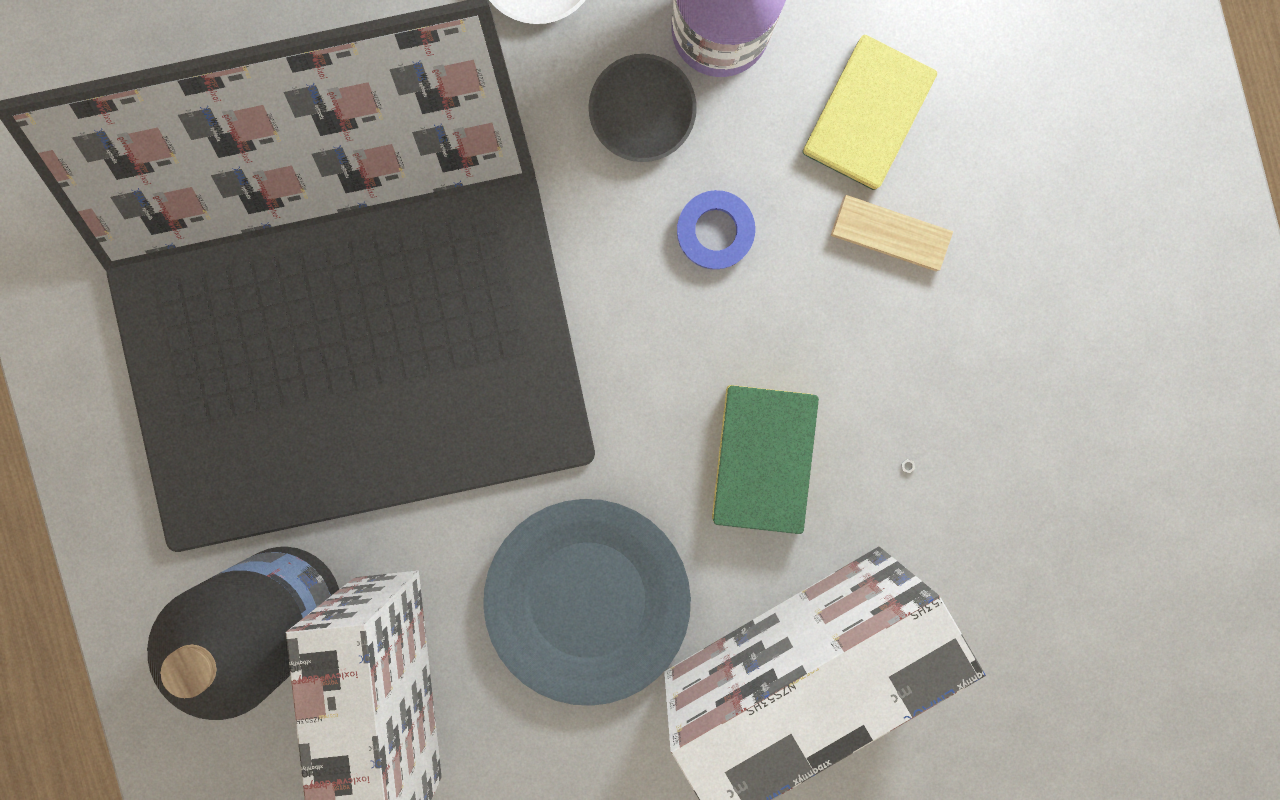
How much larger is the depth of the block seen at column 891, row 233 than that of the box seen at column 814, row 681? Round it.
Relative to the box seen at column 814, row 681, the block seen at column 891, row 233 is further back by 26 cm.
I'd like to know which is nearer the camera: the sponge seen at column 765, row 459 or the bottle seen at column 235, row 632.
In the depth comparison of the sponge seen at column 765, row 459 and the bottle seen at column 235, row 632, the closer one is the bottle.
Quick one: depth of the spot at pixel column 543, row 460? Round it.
The range from the camera to the spot at pixel column 543, row 460 is 142 cm.
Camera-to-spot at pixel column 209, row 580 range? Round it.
Measured from the camera, the spot at pixel column 209, row 580 is 123 cm away.
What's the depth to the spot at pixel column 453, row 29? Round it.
Seen from the camera, the spot at pixel column 453, row 29 lies at a depth of 124 cm.
